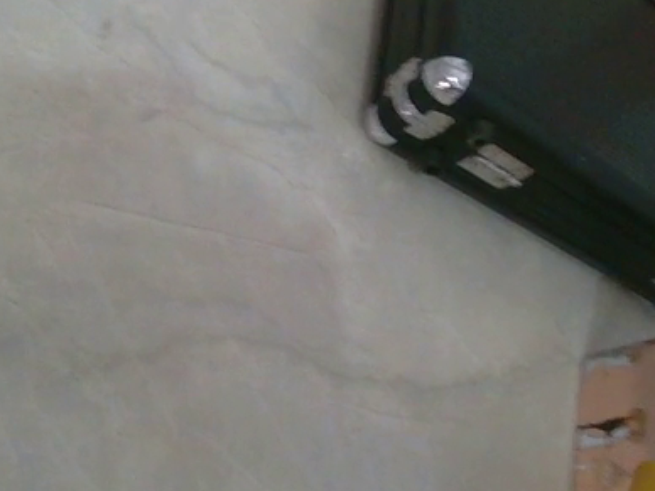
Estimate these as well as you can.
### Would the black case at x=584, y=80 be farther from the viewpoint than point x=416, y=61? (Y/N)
Y

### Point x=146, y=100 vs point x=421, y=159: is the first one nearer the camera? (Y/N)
Y

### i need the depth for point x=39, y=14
Roughly 10.1 inches

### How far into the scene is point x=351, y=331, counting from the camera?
Roughly 11.7 inches

